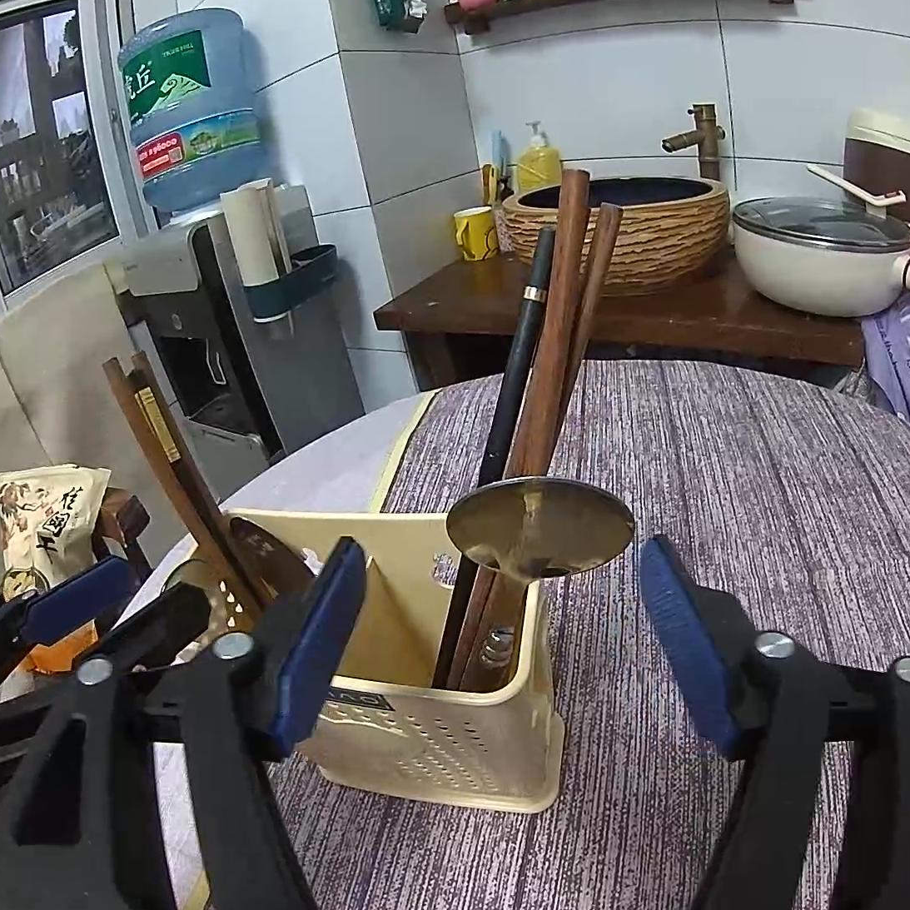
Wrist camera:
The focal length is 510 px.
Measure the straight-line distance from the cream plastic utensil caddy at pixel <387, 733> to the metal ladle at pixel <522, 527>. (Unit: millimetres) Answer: ~99 mm.
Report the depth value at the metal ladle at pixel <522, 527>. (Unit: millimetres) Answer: ~115 mm.
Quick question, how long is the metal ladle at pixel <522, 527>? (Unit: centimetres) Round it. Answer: ~4 cm.
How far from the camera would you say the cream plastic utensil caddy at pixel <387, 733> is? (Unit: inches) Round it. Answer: ~6 in.
